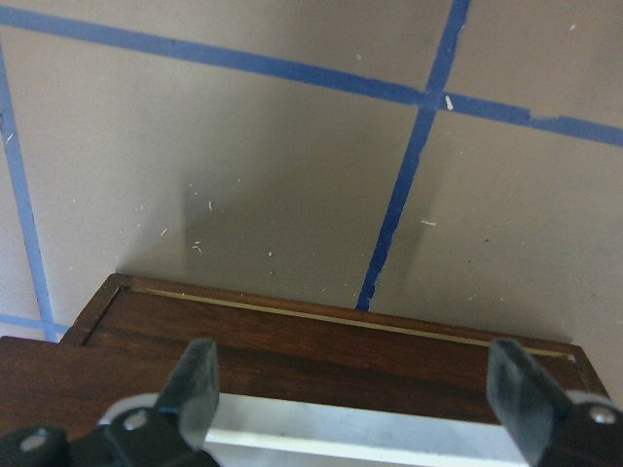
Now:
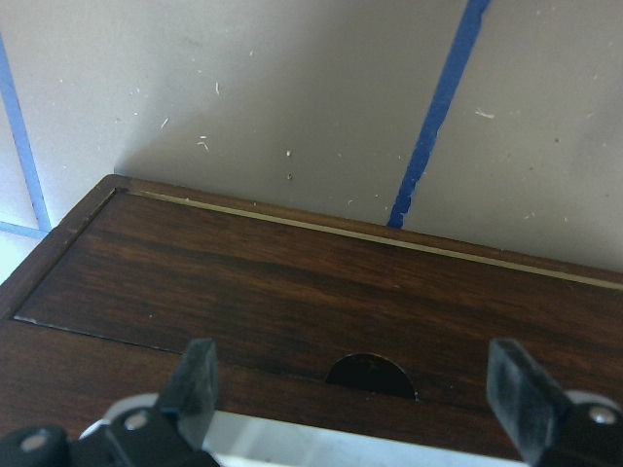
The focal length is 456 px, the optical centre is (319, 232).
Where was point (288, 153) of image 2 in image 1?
[270, 253]
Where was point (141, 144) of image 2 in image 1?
[142, 249]
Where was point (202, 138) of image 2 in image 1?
[197, 243]
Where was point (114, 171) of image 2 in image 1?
[116, 271]
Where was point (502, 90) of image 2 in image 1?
[441, 205]
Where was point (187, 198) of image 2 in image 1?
[183, 293]
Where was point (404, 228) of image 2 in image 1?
[370, 310]
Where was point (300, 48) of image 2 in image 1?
[279, 176]
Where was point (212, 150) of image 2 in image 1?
[205, 252]
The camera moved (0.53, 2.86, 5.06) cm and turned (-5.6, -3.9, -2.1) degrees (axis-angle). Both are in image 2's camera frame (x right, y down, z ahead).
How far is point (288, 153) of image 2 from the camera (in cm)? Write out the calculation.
In image 1: (270, 253)
Lens distortion: small
Without the rotation = (270, 253) rotated by (5.6, 3.9, 2.1) degrees = (301, 207)
Parallax in y = 207 - 153 = 54 px
Pixels from centre = 207 - 232 = -25 px
Depth = (focal length × move down - pixels from centre × move ahead) / parallax = (456 × 2.86 - (-25) × 5.06) / 54 = (1304.16 - (-126.5)) / 54 = 1430.66 / 54 = 26.5 cm
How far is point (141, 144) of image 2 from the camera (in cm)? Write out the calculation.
In image 1: (142, 249)
Lens distortion: small
Without the rotation = (142, 249) rotated by (5.6, 3.9, 2.1) degrees = (177, 199)
Parallax in y = 199 - 144 = 55 px
Pixels from centre = 199 - 232 = -33 px
Depth = (focal length × move down - pixels from centre × move ahead) / parallax = (456 × 2.86 - (-33) × 5.06) / 55 = (1304.16 - (-166.98)) / 55 = 1471.14 / 55 = 26.7 cm
